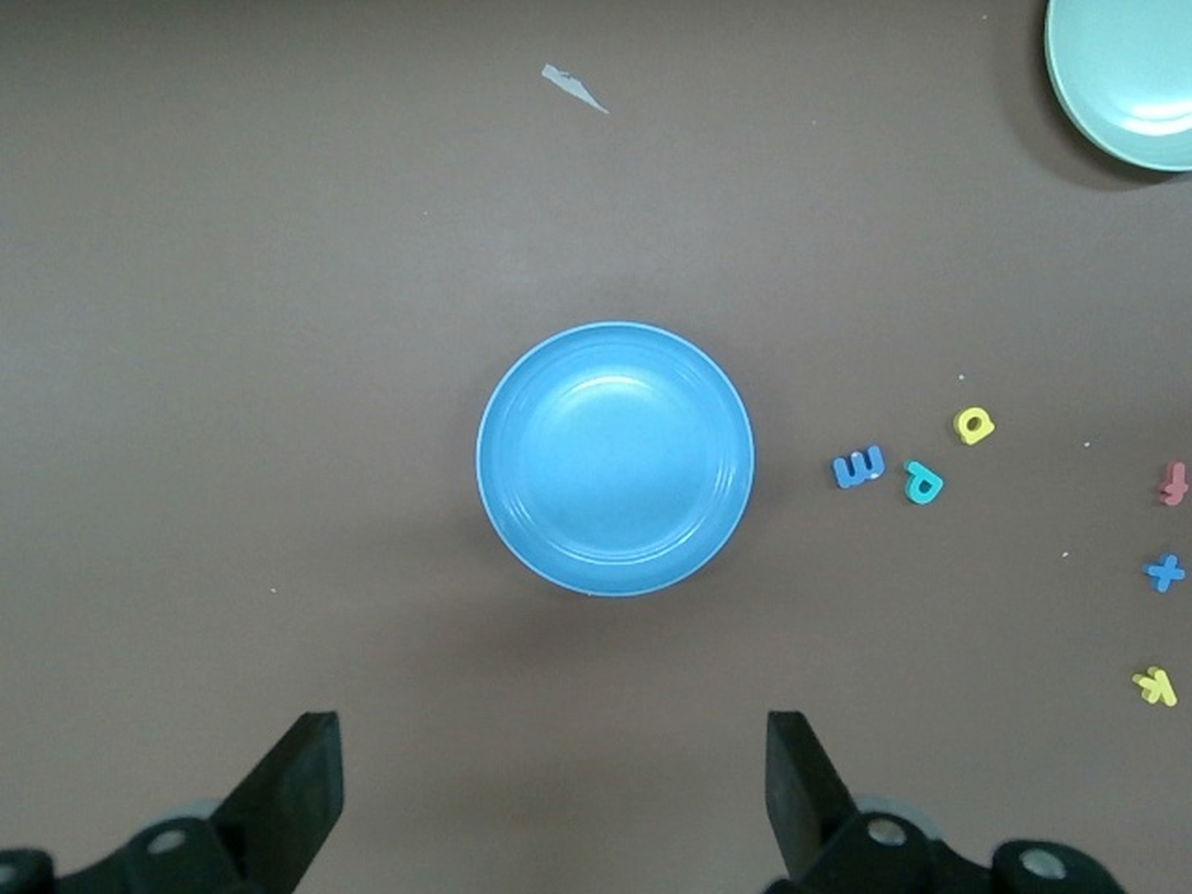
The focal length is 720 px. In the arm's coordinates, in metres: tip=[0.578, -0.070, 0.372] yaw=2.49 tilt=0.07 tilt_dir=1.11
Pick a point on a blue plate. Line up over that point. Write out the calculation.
Blue plate: at (615, 446)
Spot straight below the gripper: (581, 463)
Offset right in the image ≈ 0.025 m
Offset up in the image ≈ 0.012 m
Image right, in the arm's axes = (cos(yaw), sin(yaw)) = (cos(2.49), sin(2.49)) = (-0.795, 0.606)
Image up, in the arm's axes = (-sin(yaw), cos(yaw)) = (-0.606, -0.795)
Move = offset right * image right + offset up * image up = 0.025 * (-0.795, 0.606) + 0.012 * (-0.606, -0.795) = (-0.027, 0.006) m
New position = tip + move = (0.578, -0.070) + (-0.027, 0.006) = (0.551, -0.064) m
Length of the move = sqrt((-0.027)^2 + 0.006^2) = 0.028 m
Lined up to begin with (within 0.02 m)? 0.028 >= 0.02, so no
